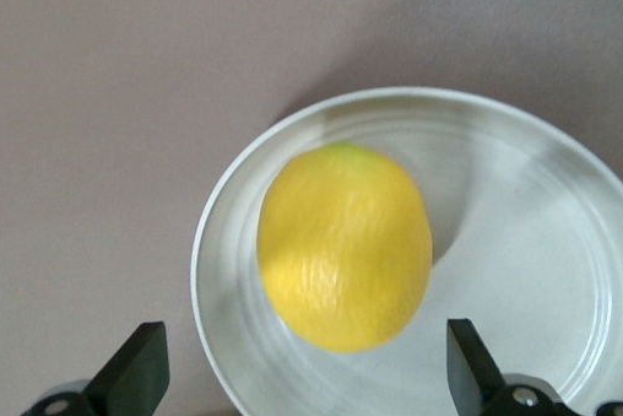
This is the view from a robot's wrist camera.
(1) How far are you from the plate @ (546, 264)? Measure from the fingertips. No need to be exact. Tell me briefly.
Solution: About 10 centimetres.
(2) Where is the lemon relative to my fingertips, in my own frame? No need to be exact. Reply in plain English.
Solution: 1 centimetre to the right, 3 centimetres up and 1 centimetre forward from the fingertips.
